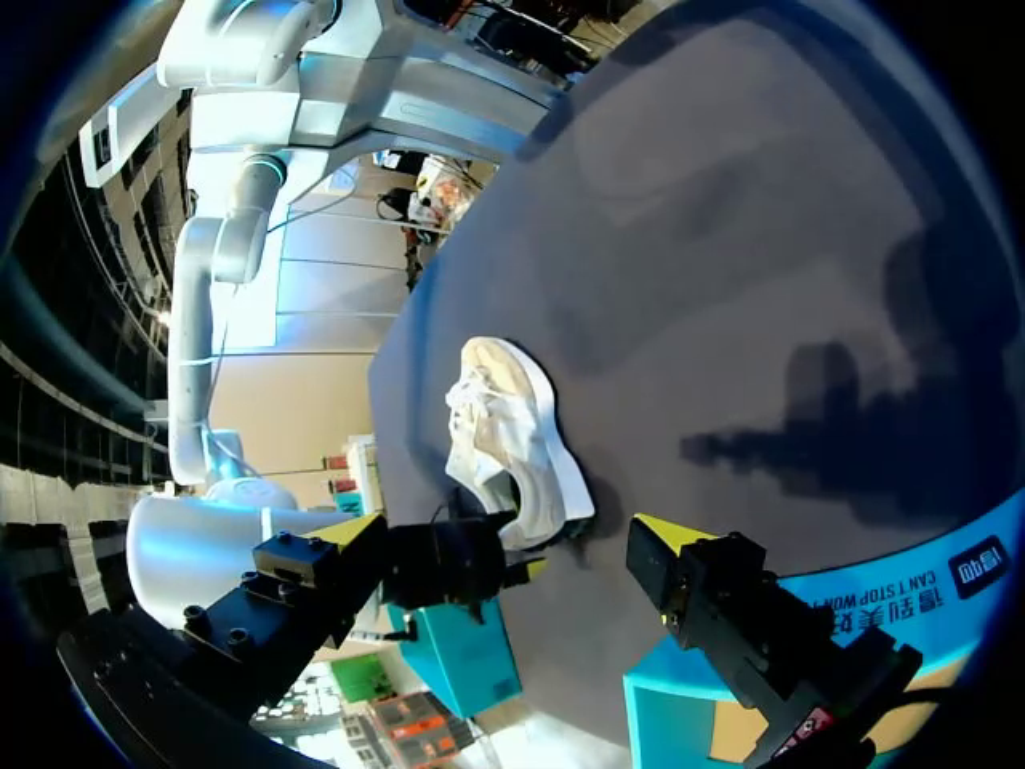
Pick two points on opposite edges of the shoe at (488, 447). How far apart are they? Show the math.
Physical size ≈ 13.8 cm
Edge pixels: (448, 462), (557, 423)
Apparent size = √((557 − 448)² + (462 − 423)²) = 116 px
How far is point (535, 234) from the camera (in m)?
0.429
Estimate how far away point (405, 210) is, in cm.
253.5
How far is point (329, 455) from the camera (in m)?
2.088
